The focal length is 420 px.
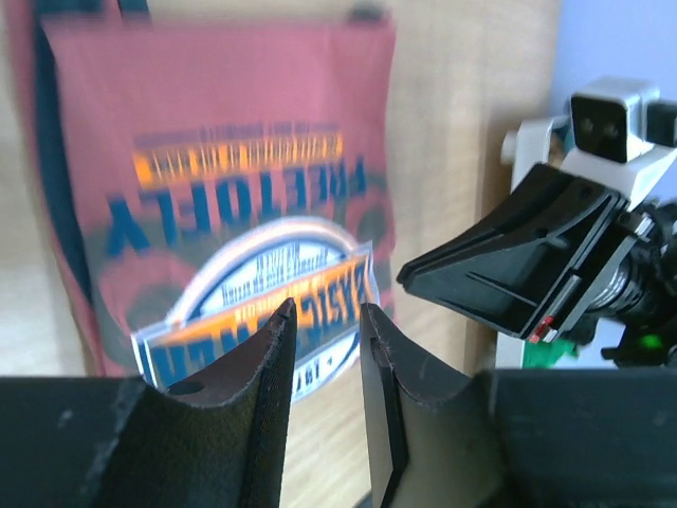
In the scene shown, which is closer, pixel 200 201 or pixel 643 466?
pixel 643 466

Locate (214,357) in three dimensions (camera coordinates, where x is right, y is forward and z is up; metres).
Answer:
(-0.068, 0.226, -0.055)

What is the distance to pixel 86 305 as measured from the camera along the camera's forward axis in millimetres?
187

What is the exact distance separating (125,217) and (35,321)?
6.4 centimetres

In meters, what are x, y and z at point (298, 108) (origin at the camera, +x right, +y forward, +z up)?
(-0.023, 0.238, 0.085)

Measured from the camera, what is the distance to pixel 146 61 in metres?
0.171

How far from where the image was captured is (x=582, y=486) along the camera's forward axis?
0.029 metres

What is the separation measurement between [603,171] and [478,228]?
0.261 ft

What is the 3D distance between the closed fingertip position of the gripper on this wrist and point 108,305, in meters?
0.101

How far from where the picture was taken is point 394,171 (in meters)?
0.362

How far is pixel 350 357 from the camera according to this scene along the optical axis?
12.61 inches

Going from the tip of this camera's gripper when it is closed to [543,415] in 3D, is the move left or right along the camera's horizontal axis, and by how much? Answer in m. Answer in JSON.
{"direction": "right", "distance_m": 0.019}

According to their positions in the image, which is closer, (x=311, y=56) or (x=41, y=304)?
(x=41, y=304)

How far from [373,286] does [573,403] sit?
11.75 inches

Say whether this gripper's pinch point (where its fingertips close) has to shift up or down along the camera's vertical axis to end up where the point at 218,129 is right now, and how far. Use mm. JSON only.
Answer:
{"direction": "up", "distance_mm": 80}

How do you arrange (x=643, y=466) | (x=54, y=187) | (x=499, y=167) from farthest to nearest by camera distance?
(x=499, y=167), (x=54, y=187), (x=643, y=466)

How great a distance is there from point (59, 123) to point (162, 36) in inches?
2.18

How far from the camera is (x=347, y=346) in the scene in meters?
0.313

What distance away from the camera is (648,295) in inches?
10.72

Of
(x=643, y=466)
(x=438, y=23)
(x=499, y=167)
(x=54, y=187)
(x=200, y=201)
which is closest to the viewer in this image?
(x=643, y=466)

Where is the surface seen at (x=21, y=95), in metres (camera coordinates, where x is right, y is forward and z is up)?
(-0.127, 0.164, 0.064)

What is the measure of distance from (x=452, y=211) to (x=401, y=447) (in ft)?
1.365

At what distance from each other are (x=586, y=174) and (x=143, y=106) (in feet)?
0.811

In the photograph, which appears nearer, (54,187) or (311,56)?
(54,187)

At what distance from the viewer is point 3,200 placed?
0.546ft

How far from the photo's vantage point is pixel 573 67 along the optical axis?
619 mm

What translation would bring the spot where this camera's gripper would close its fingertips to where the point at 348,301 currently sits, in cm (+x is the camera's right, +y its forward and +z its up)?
(1.0, 15.7, -1.5)
